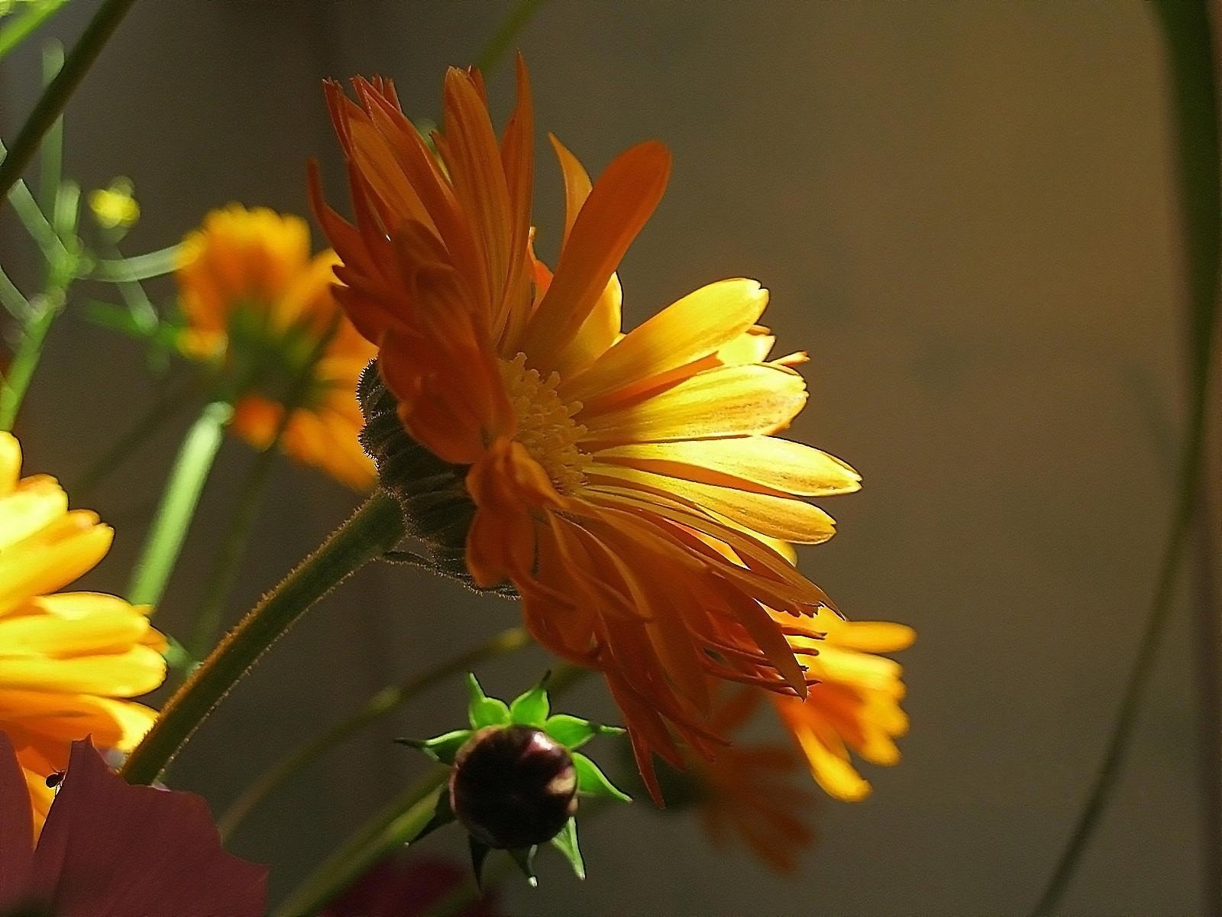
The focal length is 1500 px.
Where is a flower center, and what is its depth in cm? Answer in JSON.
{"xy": [547, 423], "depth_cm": 14.3}
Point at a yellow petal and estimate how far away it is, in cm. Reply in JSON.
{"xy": [745, 464], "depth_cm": 12.8}
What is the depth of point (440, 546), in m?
0.11
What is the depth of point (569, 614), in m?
0.10
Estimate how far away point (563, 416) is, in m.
0.14
